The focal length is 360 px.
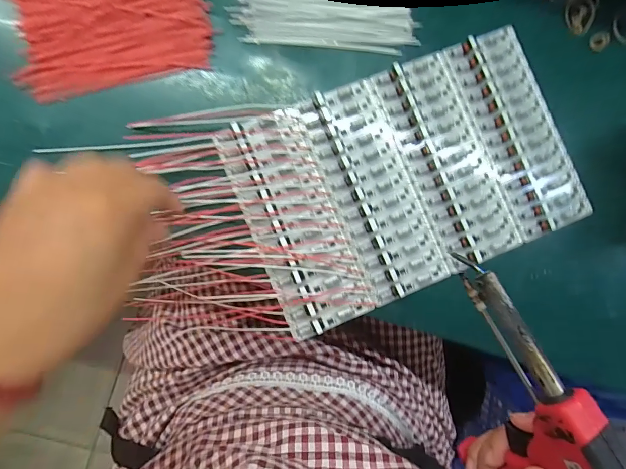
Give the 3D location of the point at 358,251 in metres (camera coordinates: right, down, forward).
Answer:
(0.041, 0.015, 0.316)

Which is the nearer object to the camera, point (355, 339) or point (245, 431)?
point (245, 431)

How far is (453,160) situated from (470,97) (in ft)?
0.204

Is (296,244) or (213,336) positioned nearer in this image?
(296,244)

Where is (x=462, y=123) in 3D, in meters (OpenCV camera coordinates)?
(0.139, -0.102, 0.324)

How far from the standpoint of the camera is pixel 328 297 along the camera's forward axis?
310 mm

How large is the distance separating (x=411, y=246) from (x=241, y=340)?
198 millimetres

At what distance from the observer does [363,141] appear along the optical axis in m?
0.319

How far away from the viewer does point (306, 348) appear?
1.205 ft

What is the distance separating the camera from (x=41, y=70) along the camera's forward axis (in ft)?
1.040

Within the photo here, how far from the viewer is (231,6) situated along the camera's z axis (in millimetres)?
326

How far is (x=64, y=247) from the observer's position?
0.182 m

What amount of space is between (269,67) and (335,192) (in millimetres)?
127

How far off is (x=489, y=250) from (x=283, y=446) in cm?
23.6

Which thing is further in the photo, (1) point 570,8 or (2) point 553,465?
(1) point 570,8

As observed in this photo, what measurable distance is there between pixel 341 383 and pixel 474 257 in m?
0.182

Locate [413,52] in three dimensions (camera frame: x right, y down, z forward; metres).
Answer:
(0.093, -0.168, 0.329)

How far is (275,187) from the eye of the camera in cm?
31.6

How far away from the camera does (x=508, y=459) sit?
26.2 centimetres

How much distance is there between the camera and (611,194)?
0.353 metres

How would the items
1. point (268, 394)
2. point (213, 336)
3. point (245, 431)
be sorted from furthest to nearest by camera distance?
point (213, 336)
point (268, 394)
point (245, 431)

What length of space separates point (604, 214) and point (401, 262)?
0.781 ft

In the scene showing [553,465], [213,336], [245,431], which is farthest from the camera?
[213,336]
